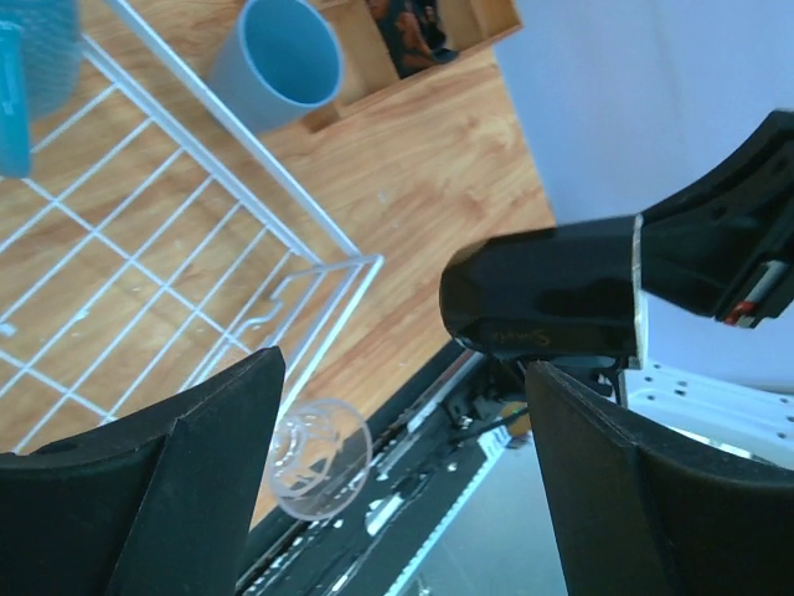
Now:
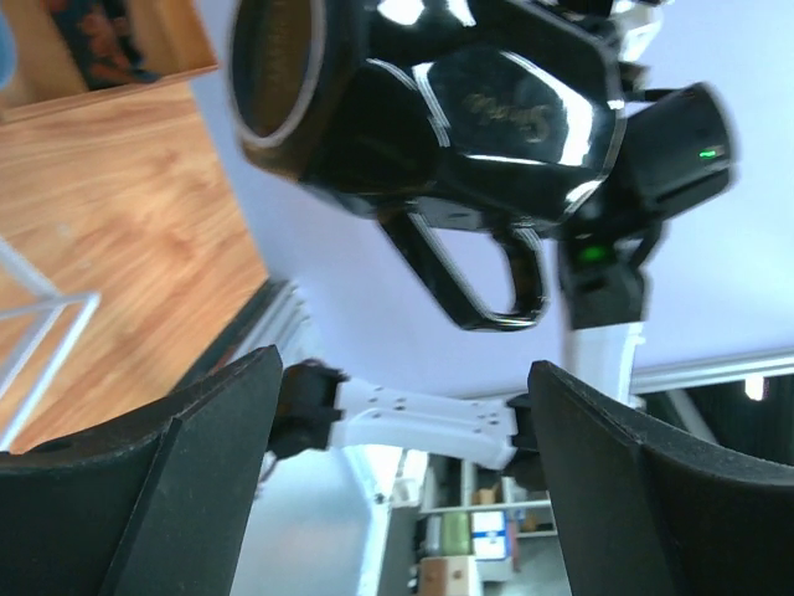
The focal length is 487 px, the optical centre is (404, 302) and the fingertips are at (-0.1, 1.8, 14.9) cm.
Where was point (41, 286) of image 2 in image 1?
[350, 247]
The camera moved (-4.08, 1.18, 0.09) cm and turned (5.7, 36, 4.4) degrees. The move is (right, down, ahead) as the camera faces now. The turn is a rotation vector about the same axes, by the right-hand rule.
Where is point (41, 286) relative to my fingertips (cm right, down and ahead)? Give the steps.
Same point in image 1: (350, 247)
Lens distortion: too large to triangulate
Estimated depth ≈ 25.7 cm
Right of the camera ≈ -19.5 cm
Down from the camera ≈ -0.9 cm
From the fingertips = (right, down, depth) - fingertips = (-19.5, -0.9, 25.7) - (-0.1, 1.8, 14.9) = (-19.4, -2.7, 10.8) cm
Would closing now pinch that exact spot? no
